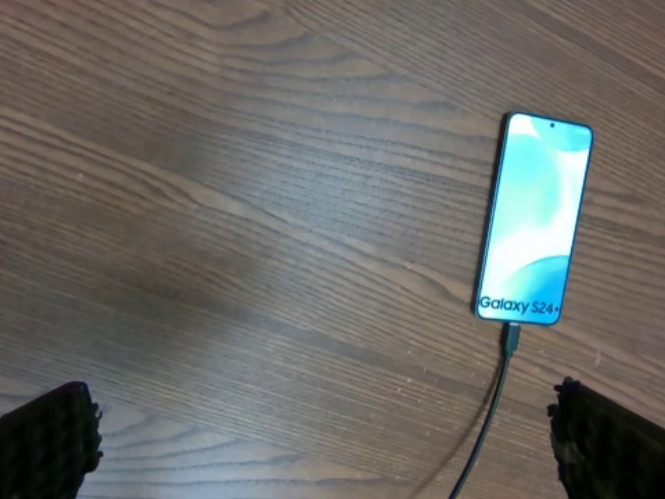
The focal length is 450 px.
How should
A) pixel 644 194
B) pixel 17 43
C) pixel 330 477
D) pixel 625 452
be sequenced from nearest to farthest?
pixel 625 452 → pixel 17 43 → pixel 330 477 → pixel 644 194

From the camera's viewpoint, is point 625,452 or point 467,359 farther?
point 467,359

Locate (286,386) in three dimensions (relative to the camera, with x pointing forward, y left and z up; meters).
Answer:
(0.325, 0.034, -0.099)

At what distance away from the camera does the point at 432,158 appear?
13.10 inches

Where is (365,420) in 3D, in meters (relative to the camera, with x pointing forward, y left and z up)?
(0.343, -0.024, -0.130)

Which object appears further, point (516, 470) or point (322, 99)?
point (516, 470)

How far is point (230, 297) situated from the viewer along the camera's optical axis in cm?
30.8

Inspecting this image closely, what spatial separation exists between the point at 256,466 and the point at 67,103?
0.914 ft

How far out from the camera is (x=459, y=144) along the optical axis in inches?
13.26

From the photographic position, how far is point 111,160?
280 mm

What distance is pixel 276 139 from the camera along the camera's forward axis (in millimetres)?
304

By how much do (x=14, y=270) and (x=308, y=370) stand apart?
20.5cm

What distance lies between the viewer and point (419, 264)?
0.339 metres

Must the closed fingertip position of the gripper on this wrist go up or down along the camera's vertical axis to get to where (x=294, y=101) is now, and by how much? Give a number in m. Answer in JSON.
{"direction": "up", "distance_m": 0.134}

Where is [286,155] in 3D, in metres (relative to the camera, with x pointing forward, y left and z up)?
(0.307, 0.032, 0.064)

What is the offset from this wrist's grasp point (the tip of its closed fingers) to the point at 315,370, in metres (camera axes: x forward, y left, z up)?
(0.234, 0.008, -0.055)

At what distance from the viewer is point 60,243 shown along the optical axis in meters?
0.279

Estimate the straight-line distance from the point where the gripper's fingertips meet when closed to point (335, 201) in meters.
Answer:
0.234

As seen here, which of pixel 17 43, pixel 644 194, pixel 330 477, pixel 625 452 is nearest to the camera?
pixel 625 452

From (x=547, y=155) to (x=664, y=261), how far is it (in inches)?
6.04

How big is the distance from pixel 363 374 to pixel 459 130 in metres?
0.194

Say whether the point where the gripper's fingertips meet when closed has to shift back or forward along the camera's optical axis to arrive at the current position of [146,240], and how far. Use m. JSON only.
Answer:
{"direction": "forward", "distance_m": 0.196}

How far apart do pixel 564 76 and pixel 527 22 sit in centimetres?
5.1

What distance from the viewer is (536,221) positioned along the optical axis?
0.350 metres

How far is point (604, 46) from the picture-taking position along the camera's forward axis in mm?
357

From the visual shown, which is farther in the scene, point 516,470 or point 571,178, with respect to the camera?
point 516,470

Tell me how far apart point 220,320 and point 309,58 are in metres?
0.189
